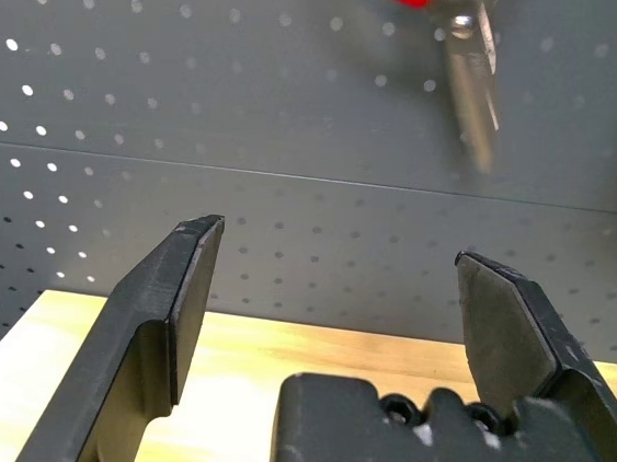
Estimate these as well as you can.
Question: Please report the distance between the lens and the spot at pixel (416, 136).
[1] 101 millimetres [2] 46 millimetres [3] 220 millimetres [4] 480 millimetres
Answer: [3]

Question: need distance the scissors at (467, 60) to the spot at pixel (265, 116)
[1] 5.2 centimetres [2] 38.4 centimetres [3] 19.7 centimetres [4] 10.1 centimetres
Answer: [4]

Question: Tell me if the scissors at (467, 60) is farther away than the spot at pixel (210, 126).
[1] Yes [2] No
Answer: [2]

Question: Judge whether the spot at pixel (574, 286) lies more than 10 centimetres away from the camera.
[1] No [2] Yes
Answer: [2]

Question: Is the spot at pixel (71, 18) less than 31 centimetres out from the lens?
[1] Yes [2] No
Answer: [1]

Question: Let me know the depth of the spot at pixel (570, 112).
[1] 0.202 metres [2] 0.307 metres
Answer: [1]

